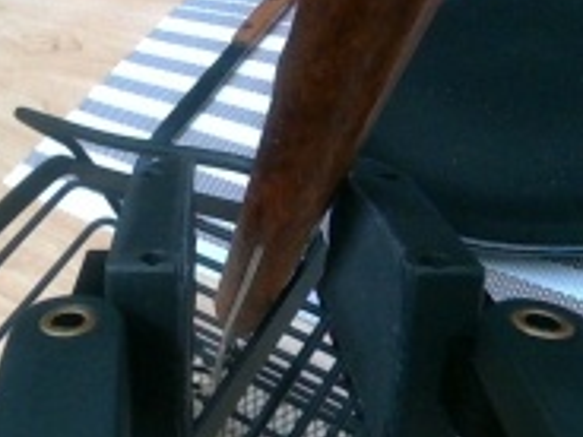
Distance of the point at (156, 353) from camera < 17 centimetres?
Yep.

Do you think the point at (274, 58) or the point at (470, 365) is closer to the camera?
The point at (470, 365).

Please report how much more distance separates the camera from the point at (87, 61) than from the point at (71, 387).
35.7 centimetres.

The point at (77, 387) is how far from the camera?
6.0 centimetres.

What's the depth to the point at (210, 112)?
35.9 centimetres.

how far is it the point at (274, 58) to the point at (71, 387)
33.2 centimetres.

